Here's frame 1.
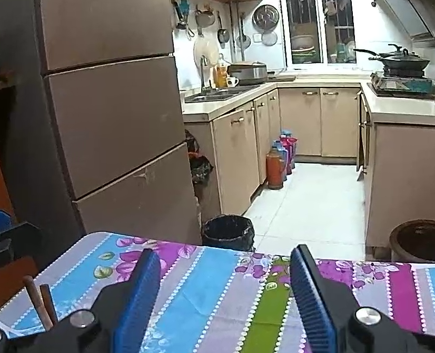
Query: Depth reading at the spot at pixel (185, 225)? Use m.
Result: Roughly 1.32 m
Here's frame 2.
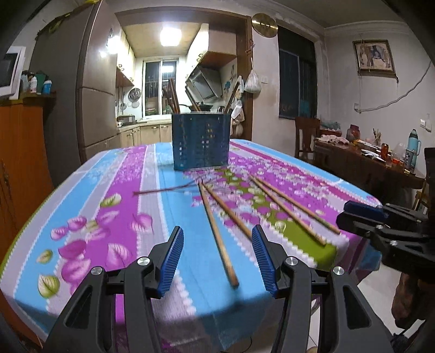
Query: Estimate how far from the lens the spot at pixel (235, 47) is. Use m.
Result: Roughly 1.49 m
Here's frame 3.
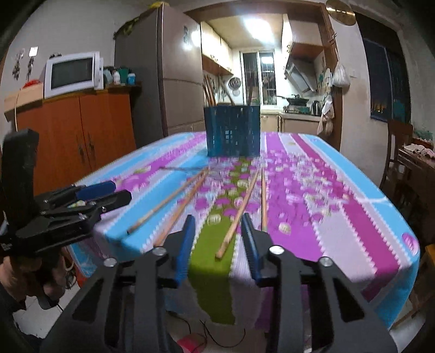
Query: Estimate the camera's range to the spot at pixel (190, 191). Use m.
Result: Roughly 0.29 m
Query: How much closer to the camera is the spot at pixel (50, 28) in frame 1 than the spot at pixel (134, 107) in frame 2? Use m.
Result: 2.29 m
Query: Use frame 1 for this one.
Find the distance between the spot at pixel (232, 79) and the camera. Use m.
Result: Roughly 2.84 m
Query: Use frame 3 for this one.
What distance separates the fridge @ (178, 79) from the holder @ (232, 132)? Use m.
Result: Roughly 0.95 m
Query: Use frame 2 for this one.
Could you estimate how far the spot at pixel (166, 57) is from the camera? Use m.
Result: Roughly 2.74 m
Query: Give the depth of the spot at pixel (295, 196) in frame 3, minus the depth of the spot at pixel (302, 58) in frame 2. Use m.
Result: -1.34 m
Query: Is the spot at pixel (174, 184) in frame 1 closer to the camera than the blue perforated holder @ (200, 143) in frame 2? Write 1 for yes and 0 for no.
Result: 0
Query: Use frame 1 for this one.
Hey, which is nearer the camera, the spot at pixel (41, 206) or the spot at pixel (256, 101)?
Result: The spot at pixel (41, 206)
